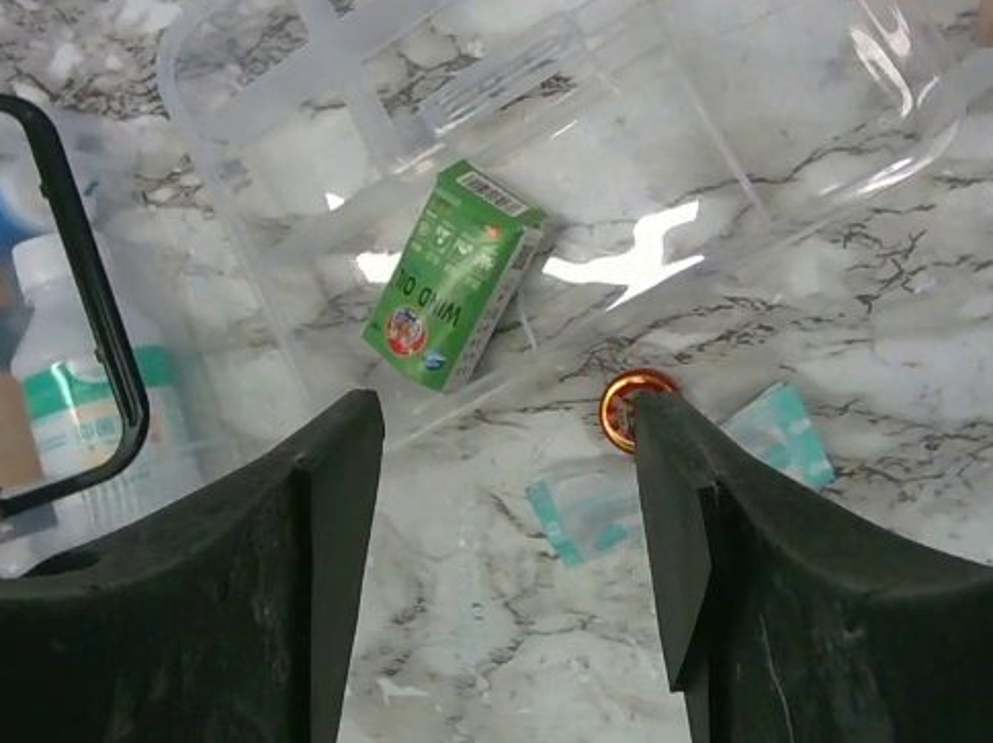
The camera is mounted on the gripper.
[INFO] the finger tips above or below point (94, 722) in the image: above
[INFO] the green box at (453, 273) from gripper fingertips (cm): 9.3
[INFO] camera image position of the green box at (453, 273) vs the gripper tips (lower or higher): higher
